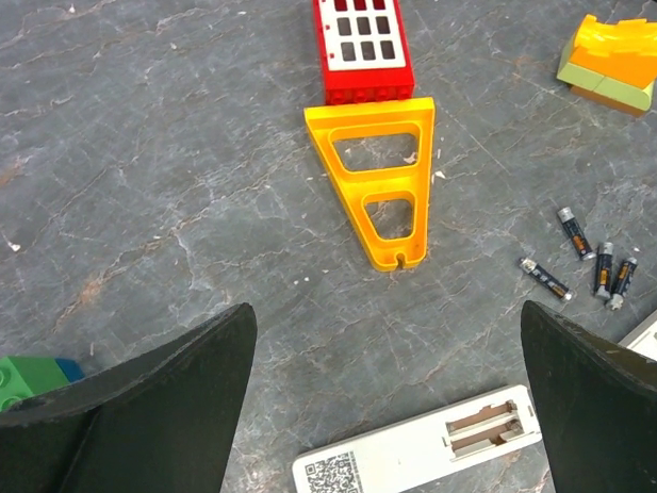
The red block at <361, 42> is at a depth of 328 millimeters.
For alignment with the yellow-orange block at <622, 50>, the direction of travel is right.
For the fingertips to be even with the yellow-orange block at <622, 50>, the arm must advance 245 millimeters.
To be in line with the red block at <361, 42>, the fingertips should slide 19 millimeters left.
